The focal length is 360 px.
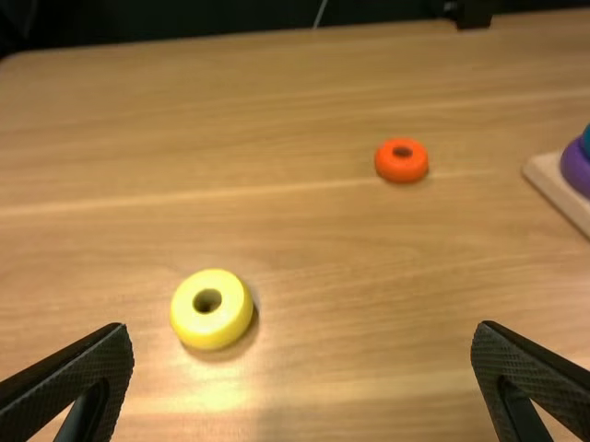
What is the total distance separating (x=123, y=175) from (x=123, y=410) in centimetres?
20.6

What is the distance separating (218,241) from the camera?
0.265m

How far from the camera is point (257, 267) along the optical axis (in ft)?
0.811

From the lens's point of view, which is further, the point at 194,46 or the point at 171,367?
the point at 194,46

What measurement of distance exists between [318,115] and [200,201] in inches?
6.23

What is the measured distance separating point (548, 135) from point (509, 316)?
209 millimetres

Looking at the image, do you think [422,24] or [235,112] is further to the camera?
[422,24]

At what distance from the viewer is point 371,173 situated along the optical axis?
30.7 cm

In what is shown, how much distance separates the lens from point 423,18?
610 mm

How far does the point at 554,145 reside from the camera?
1.052 ft

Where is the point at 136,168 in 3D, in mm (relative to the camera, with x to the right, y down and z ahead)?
(-148, -46, 330)

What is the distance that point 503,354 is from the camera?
70 millimetres

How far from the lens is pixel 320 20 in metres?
0.586

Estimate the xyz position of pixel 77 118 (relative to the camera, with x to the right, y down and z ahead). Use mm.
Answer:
(-246, -113, 399)

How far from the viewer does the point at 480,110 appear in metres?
0.365

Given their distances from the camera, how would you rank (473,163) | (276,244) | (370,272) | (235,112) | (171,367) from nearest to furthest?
(171,367), (370,272), (276,244), (473,163), (235,112)

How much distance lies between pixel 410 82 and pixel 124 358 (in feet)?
1.376

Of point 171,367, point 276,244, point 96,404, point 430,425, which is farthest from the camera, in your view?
point 276,244

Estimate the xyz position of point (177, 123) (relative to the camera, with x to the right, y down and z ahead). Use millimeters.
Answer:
(-127, -101, 379)

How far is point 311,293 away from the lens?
0.758 ft

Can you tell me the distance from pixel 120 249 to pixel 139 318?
65 mm

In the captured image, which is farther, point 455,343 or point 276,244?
point 276,244

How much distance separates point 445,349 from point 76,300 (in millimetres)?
233
